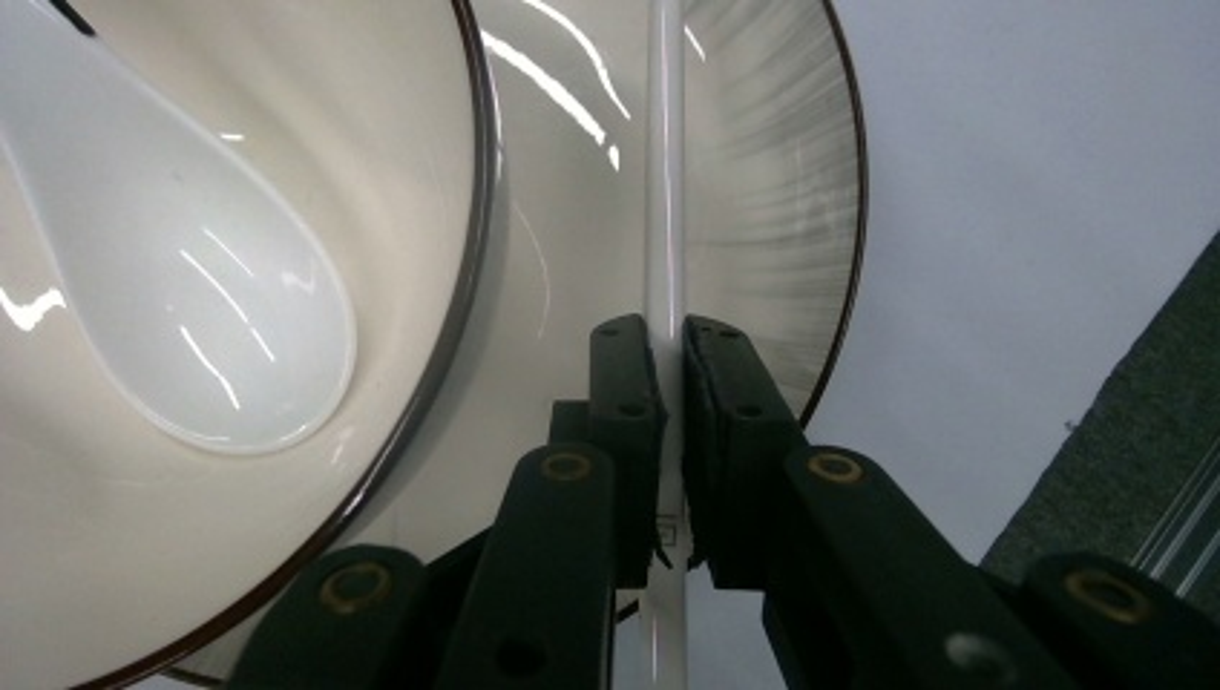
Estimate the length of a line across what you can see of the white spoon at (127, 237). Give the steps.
Physical size ~ 3.4 cm
Edge pixels: (64, 285), (234, 157)
Size in pixels = sqrt((234 - 64)**2 + (285 - 157)**2) = 213 px
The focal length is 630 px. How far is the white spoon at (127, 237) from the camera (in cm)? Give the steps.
Depth = focal length * physical size / size in pixels = 630 * 3.4 / 213 = 10.1 cm
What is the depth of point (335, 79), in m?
0.12
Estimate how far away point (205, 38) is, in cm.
11.1
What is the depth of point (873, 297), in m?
0.14
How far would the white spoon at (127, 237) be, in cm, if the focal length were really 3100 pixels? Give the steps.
Depth = focal length * physical size / size in pixels = 3100 * 3.4 / 213 = 49.5 cm
